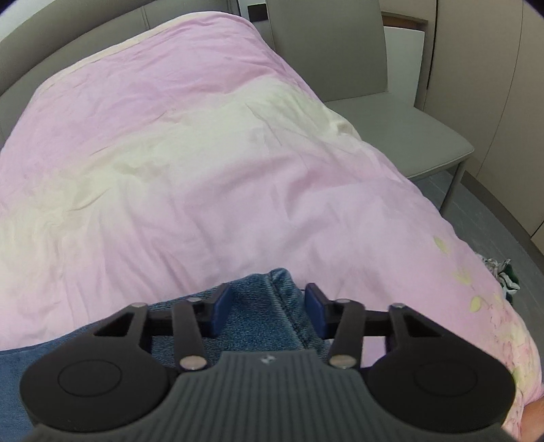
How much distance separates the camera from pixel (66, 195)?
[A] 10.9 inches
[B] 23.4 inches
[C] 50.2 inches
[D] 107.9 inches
[A]
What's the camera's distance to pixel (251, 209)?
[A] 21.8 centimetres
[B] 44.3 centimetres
[A]
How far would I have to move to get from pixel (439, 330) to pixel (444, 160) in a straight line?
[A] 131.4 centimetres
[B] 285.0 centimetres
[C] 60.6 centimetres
[C]
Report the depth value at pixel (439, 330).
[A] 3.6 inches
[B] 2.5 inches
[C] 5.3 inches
[B]
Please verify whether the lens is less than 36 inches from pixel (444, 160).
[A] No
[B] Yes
[B]
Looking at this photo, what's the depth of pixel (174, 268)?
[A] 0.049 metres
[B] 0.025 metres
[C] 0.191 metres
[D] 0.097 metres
[C]
